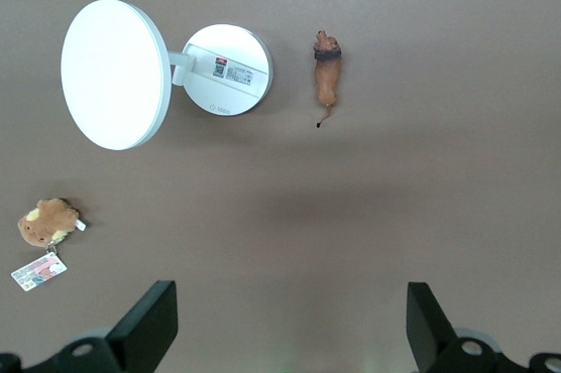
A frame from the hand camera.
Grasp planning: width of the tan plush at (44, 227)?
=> Approximately 7.9 cm.
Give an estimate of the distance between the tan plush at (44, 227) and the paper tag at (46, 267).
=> Approximately 9.1 cm.
